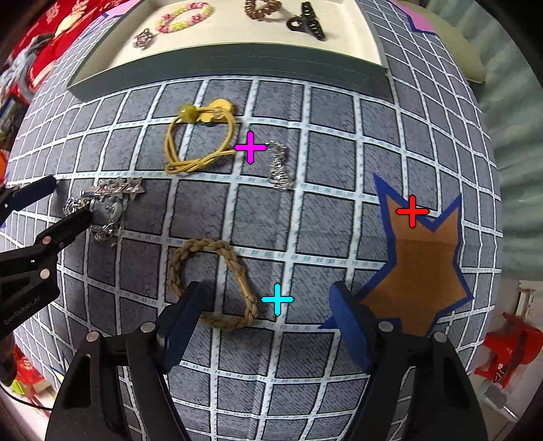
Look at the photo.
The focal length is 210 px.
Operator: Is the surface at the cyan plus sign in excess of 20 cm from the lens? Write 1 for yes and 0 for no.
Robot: 0
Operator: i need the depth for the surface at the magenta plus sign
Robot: 12.2 cm
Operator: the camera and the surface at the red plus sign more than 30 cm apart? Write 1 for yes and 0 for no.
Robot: 0
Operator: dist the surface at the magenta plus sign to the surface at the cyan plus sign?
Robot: 9.3 cm
